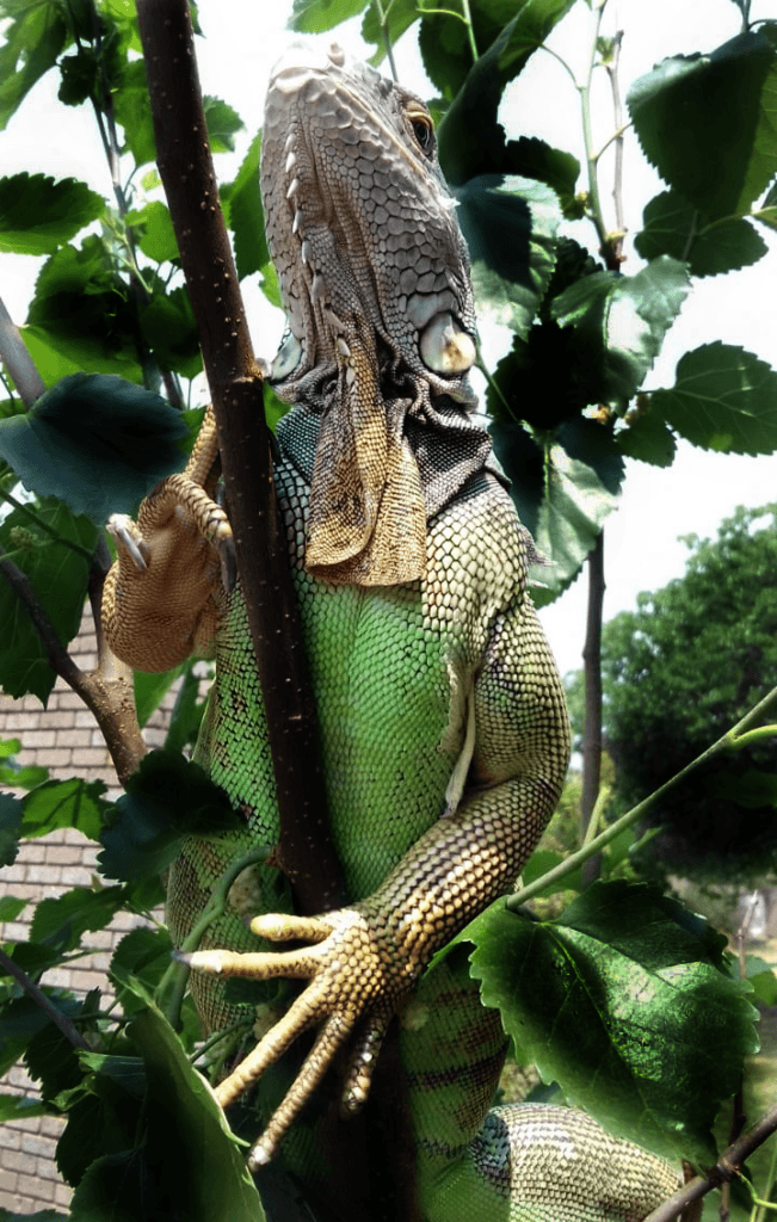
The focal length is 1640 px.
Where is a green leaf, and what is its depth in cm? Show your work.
Location: (623, 1012)
Opposite edges: (488, 909), (721, 1100)
Span in pixels = sqrt((721 - 488)**2 + (1100 - 909)**2) = 301 px
True span ~ 6.5 cm
Depth = focal length * true span / span in pixels = 1640 * 6.5 / 301 = 35.4 cm
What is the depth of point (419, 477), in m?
0.394
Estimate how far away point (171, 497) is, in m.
0.385
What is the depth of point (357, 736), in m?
0.387
